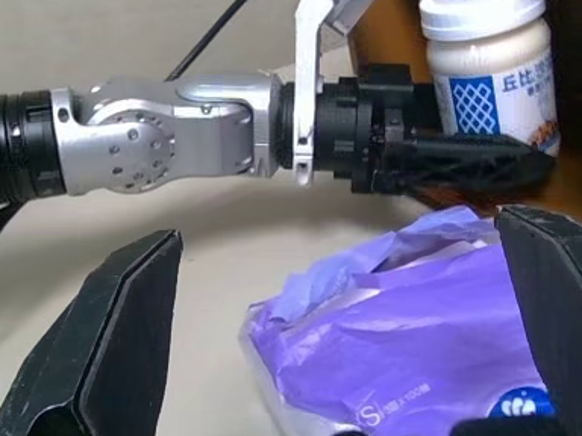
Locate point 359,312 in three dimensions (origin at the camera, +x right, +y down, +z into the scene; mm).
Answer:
(21, 29, 184)

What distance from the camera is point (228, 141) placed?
0.964ft

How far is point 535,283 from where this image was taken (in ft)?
0.312

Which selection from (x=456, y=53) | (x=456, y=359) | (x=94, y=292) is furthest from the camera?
(x=456, y=53)

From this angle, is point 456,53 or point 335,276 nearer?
point 335,276

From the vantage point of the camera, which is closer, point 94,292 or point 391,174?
point 94,292

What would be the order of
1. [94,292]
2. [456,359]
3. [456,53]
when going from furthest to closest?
[456,53], [456,359], [94,292]

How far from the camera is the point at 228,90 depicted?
0.289 metres

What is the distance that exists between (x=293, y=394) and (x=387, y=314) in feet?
0.123

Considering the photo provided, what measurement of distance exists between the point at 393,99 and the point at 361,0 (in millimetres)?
49

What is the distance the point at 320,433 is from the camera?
16.5 cm

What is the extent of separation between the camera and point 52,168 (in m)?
0.282

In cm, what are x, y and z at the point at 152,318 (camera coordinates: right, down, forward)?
(-2.1, 1.6, 9.2)

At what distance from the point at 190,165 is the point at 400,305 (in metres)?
0.153

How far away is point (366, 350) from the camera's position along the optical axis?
0.571 feet

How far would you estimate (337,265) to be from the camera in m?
0.210

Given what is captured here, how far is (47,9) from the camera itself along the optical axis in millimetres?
899

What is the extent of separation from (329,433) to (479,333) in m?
0.052

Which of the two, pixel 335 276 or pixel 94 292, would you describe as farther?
pixel 335 276

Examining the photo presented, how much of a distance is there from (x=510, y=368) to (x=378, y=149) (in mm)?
145

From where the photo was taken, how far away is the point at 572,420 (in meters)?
0.082

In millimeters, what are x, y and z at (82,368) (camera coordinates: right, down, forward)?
(-24, 18, 69)
